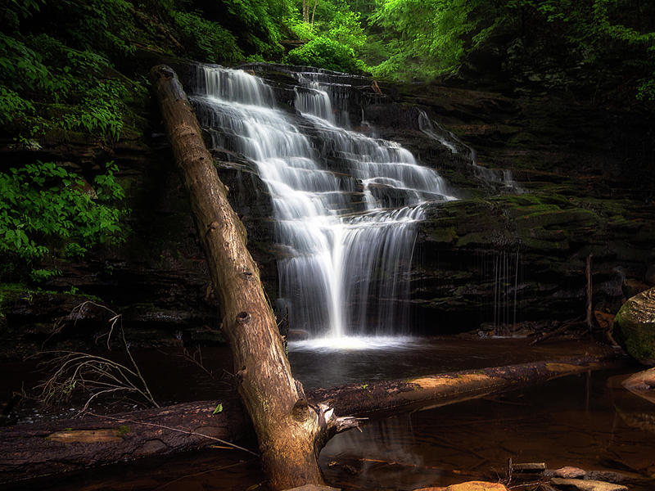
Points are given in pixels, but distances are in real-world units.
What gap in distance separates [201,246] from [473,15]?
55.3 feet

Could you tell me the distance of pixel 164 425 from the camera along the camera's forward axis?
264cm

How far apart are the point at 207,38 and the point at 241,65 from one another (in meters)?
1.86

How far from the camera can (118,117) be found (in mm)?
7063

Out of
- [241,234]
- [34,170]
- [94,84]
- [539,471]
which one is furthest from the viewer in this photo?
[94,84]

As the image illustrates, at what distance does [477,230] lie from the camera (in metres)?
7.58

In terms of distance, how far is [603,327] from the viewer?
24.1 ft

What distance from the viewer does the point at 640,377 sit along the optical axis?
14.2ft

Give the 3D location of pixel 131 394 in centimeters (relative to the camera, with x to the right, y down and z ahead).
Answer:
(-188, 143, 390)

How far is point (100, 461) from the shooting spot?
246 centimetres

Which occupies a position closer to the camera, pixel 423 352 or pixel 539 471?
pixel 539 471

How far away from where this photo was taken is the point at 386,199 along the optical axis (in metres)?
10.0

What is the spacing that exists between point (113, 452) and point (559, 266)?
7.97 metres

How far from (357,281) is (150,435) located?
5378mm

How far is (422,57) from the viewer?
19174 mm

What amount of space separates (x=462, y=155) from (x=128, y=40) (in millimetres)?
9806

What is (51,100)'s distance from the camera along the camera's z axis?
263 inches

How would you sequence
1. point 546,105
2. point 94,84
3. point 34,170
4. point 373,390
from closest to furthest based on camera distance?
point 373,390
point 34,170
point 94,84
point 546,105

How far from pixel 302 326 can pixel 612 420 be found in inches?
192

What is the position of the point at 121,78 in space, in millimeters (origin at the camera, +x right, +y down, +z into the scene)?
(-4157, -3386, 8208)

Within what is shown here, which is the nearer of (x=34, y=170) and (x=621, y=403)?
(x=621, y=403)

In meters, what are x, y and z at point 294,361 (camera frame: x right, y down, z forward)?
(-0.45, 1.58, 5.49)
